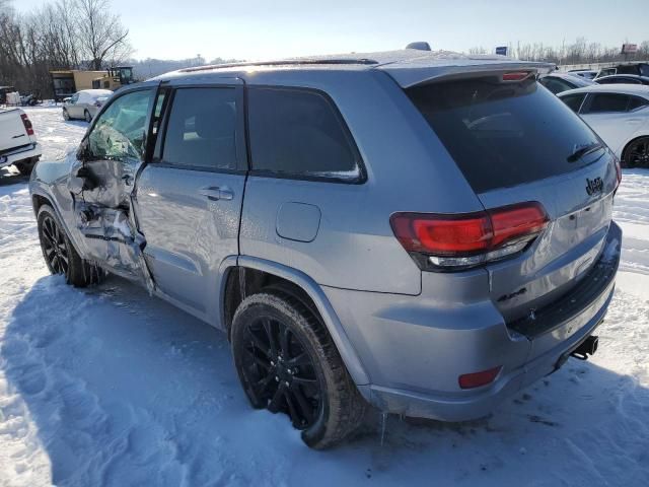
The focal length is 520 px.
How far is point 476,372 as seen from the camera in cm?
201

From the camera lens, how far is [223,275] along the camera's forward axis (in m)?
2.84

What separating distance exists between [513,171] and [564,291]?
2.17ft

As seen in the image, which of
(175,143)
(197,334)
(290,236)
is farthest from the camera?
(197,334)

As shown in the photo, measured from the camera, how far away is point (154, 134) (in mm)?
3381

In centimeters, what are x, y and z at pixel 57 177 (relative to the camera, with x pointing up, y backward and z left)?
(56, -441, 226)

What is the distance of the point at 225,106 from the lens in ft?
9.57

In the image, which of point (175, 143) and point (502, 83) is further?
point (175, 143)

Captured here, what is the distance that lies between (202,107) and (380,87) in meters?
1.33

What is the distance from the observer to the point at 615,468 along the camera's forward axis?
2.40 metres

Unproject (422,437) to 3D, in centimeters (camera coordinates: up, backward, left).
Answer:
(-101, -270, -51)

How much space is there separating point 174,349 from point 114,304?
107 centimetres

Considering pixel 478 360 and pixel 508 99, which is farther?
pixel 508 99

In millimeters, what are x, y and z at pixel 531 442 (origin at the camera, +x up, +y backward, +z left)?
(-1000, -2615, -1041)

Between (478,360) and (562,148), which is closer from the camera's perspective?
(478,360)

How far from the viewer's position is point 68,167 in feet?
14.1

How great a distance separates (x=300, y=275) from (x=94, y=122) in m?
2.73

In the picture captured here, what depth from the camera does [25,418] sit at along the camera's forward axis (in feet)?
9.59

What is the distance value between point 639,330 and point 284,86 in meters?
2.88

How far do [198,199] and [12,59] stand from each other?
73.2m

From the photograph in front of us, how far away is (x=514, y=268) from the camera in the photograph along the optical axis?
6.66ft

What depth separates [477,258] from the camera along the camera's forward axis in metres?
1.94

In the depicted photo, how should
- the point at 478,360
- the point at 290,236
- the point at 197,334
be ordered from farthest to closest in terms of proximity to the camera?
the point at 197,334 → the point at 290,236 → the point at 478,360
